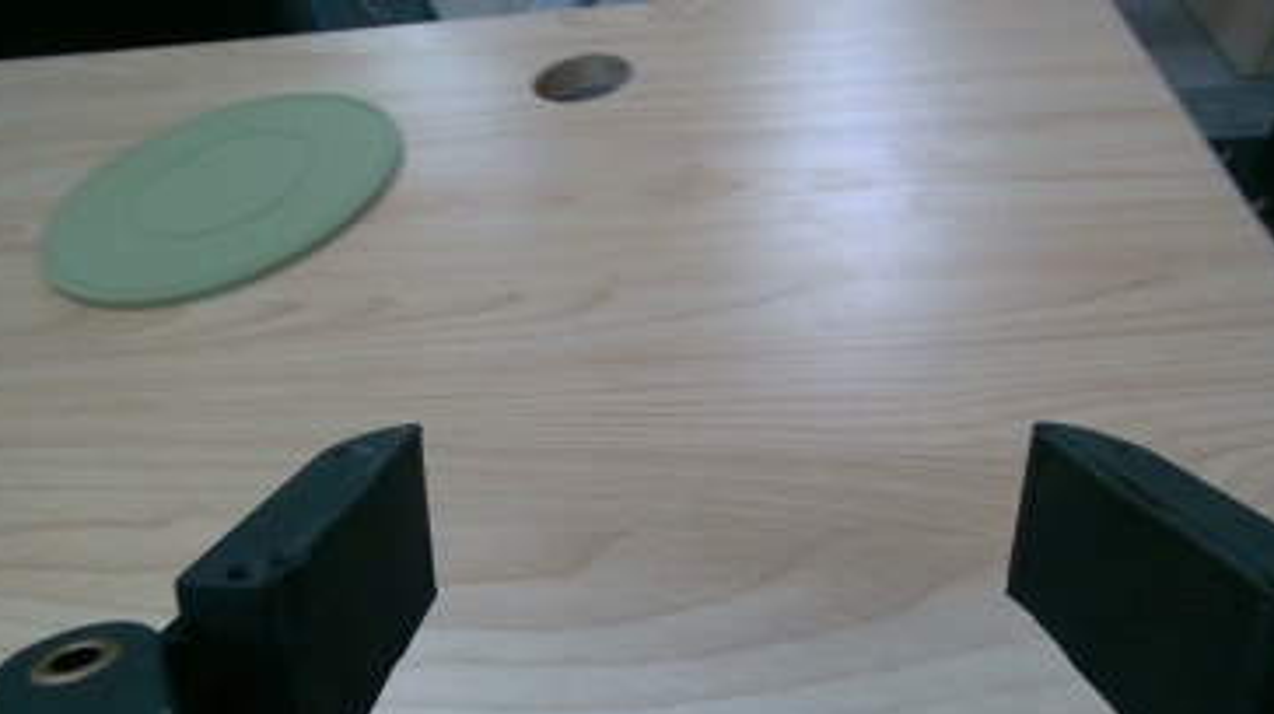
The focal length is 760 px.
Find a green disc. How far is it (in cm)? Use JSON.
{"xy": [225, 197], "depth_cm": 33.0}
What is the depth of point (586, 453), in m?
0.219
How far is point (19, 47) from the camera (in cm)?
112.3
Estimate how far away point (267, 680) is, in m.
0.063
